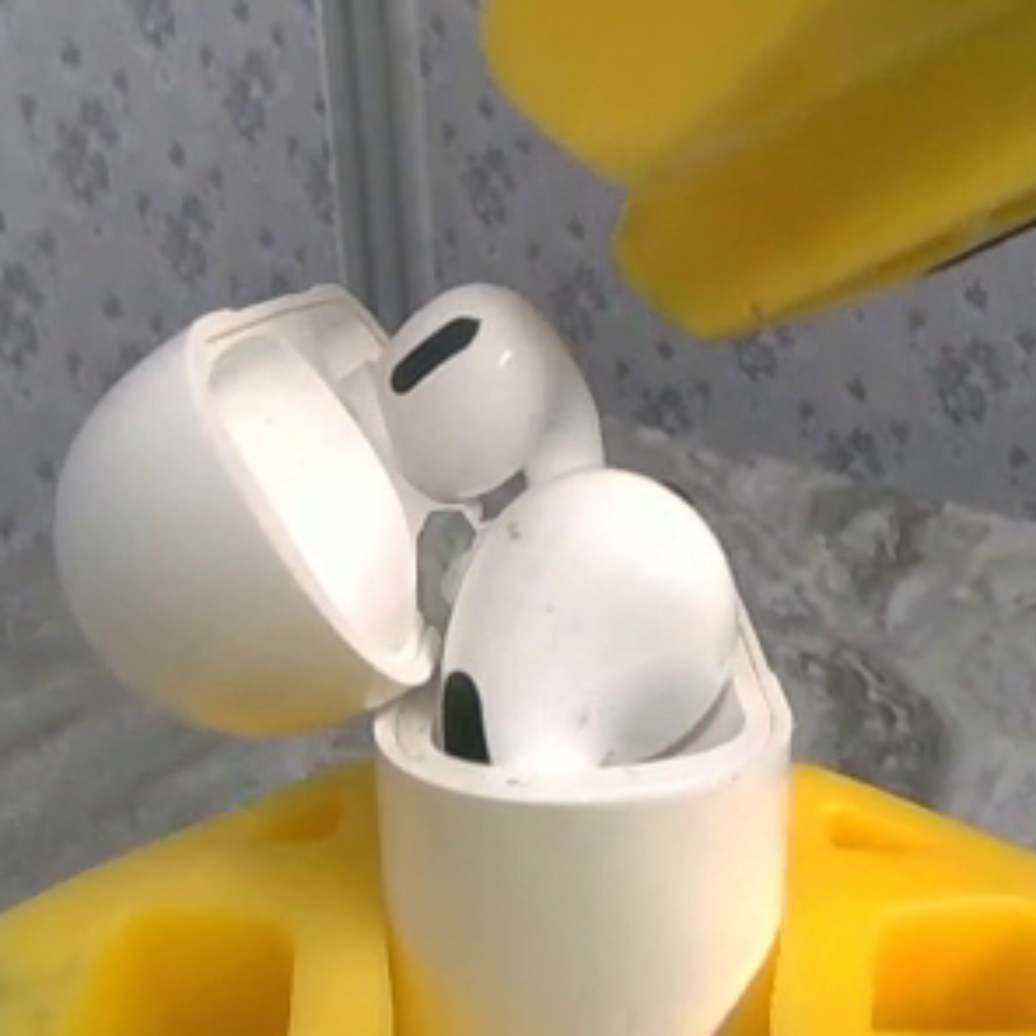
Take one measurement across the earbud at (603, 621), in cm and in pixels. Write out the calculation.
True size ≈ 1.5 cm
Opposite edges: (449, 621), (736, 621)
Apparent size = 736 - 449 = 287 px
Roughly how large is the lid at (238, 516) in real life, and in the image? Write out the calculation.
True size ≈ 2.0 cm
Opposite edges: (185, 332), (301, 729)
Apparent size = √((301 - 185)² + (729 - 332)²) = 414 px
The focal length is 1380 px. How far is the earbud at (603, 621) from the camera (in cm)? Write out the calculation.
Distance from the camera = focal length × true size / apparent size = 1380 × 1.5 / 287 = 7.2 cm
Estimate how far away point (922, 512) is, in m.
0.65
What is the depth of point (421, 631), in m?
0.07
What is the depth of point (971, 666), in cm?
54.1
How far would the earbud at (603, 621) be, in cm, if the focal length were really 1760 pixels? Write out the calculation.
Distance from the camera = focal length × true size / apparent size = 1760 × 1.5 / 287 = 9.2 cm
